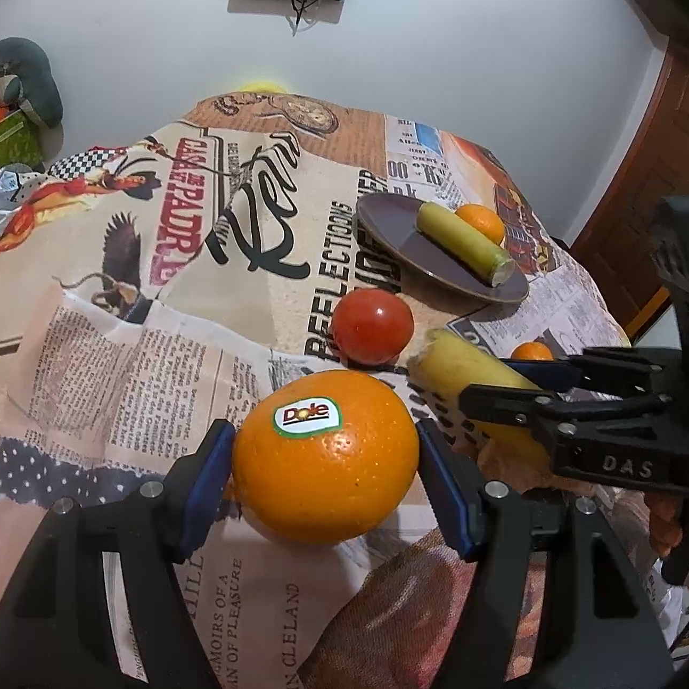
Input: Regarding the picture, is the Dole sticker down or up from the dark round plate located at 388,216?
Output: down
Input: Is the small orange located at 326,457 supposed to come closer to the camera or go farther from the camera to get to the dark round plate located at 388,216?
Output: farther
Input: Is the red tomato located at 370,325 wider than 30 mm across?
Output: yes
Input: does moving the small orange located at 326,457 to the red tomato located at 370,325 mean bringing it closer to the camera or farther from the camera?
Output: farther
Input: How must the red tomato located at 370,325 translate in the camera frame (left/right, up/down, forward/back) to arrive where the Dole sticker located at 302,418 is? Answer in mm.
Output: 32 mm left, 31 mm down, 92 mm back
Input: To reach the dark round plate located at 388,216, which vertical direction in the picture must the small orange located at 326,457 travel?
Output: up
